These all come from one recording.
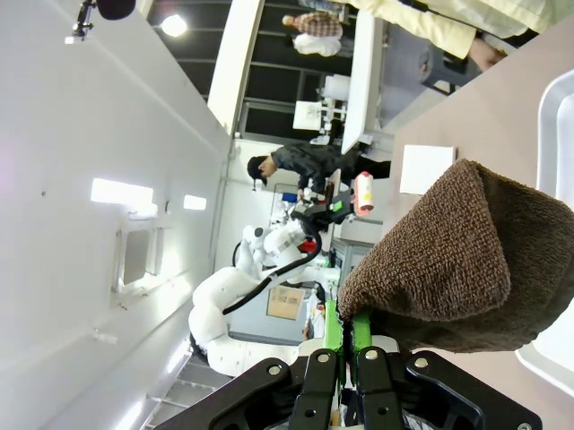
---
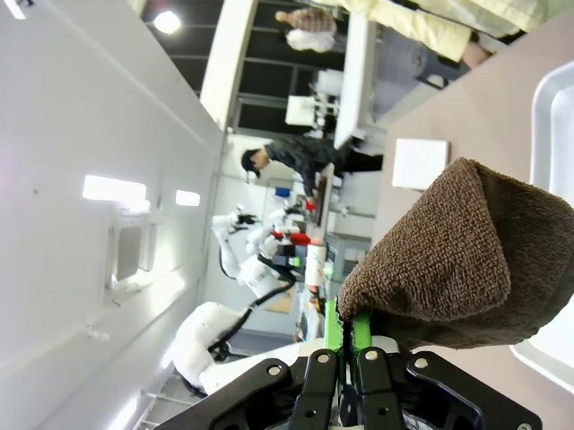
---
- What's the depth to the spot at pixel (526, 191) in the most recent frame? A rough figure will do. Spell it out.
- Eleven centimetres
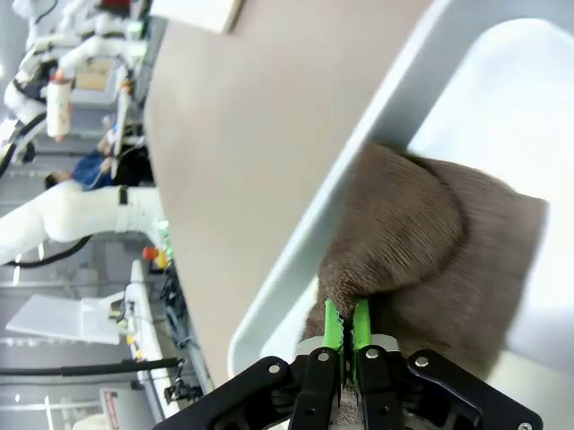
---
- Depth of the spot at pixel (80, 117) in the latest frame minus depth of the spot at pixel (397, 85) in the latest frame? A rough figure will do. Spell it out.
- Four hundred nine centimetres
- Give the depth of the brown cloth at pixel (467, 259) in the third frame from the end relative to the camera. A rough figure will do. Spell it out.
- Ten centimetres
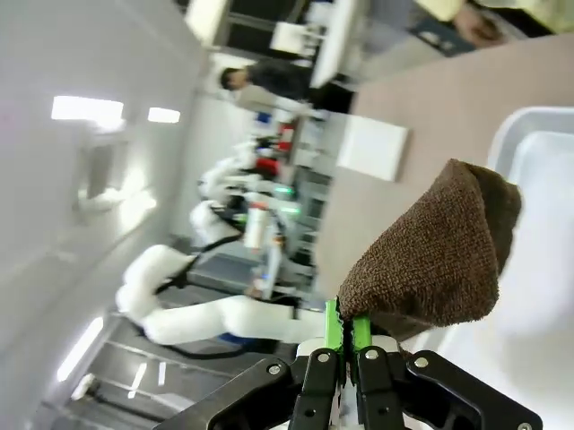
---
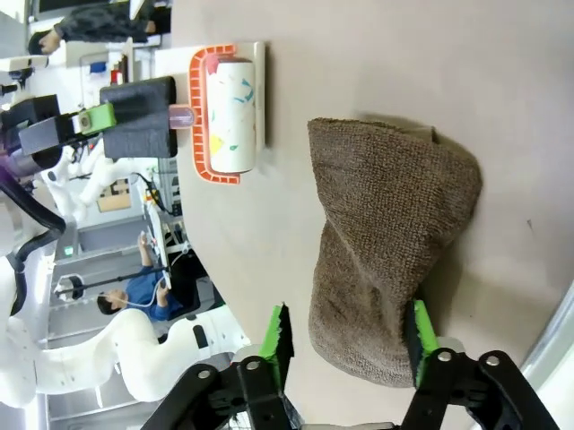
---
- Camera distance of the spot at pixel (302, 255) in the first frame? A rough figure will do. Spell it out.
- One hundred twelve centimetres
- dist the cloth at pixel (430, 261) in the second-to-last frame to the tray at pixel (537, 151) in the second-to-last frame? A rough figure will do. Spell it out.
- Twenty-six centimetres
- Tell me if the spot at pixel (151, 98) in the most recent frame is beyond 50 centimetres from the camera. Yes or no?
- No
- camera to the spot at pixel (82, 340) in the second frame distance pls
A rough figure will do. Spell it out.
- Two hundred five centimetres
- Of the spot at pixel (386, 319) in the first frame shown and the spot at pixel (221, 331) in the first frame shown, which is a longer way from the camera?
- The spot at pixel (221, 331) in the first frame shown
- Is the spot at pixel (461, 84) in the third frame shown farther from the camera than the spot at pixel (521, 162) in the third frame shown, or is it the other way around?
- The spot at pixel (461, 84) in the third frame shown
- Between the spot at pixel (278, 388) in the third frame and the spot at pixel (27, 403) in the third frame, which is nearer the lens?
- The spot at pixel (278, 388) in the third frame
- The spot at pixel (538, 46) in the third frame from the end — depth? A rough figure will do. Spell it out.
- Nine centimetres
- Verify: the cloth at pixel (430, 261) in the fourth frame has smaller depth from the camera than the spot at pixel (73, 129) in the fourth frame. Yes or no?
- Yes
